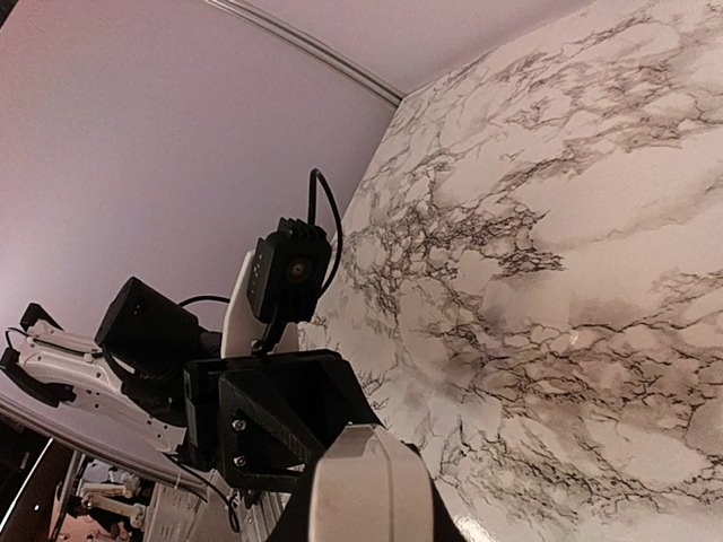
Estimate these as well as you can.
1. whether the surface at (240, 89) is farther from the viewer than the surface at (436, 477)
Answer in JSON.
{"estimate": true}
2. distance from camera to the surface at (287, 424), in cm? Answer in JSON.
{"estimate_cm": 16.0}
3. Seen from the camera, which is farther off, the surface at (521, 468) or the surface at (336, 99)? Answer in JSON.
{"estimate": "surface at (336, 99)"}
